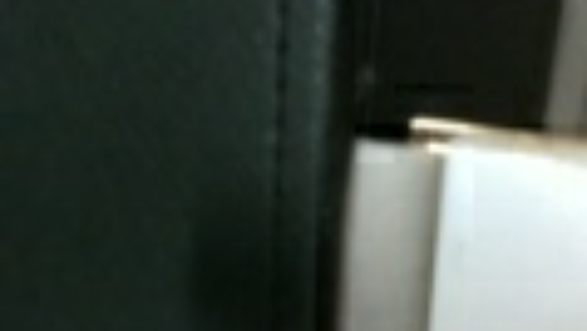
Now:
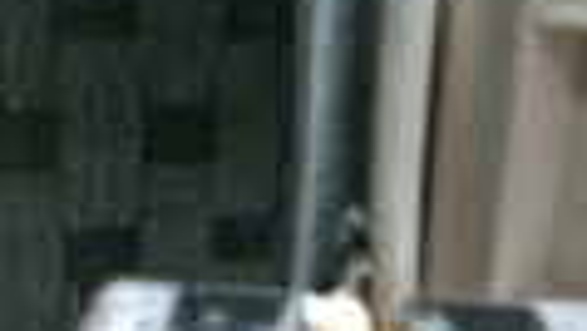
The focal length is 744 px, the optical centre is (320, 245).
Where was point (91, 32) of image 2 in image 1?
out of view
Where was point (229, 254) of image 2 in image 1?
out of view
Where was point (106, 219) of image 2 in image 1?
out of view
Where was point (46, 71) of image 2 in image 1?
out of view
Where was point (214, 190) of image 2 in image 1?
out of view
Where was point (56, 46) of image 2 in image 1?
out of view
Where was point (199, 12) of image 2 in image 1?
out of view
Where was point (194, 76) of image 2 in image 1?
out of view
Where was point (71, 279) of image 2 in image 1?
out of view
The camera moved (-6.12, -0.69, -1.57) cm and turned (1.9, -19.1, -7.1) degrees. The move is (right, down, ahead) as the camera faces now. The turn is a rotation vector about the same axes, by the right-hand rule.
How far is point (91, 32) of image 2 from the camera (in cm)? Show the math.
Same point in image 1: out of view, so can't triangulate
Depth ≈ 32.0 cm
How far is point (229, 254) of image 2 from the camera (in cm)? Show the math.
Same point in image 1: out of view, so can't triangulate
Depth ≈ 39.6 cm
